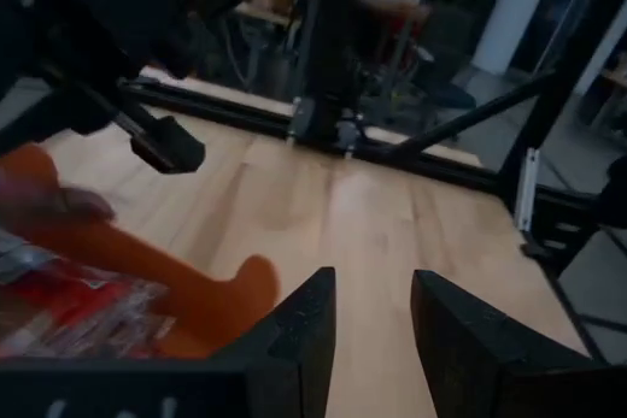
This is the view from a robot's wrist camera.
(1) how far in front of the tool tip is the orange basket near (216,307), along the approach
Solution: 6.5 in forward.
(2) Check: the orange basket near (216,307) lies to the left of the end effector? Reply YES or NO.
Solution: YES
